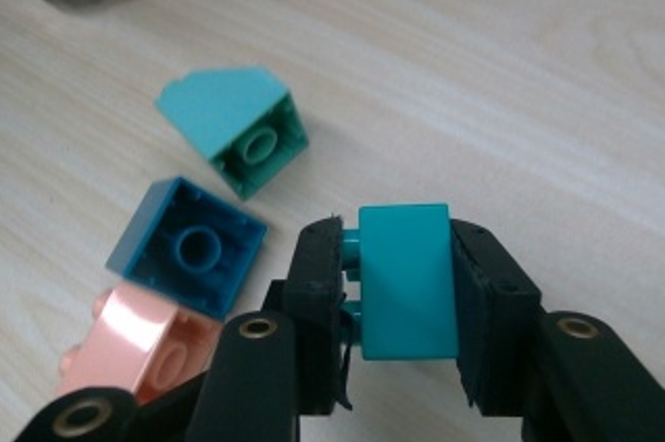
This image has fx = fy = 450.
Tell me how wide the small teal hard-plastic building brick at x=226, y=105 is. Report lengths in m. 0.040
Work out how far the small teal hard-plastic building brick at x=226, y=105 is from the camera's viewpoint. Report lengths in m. 0.134
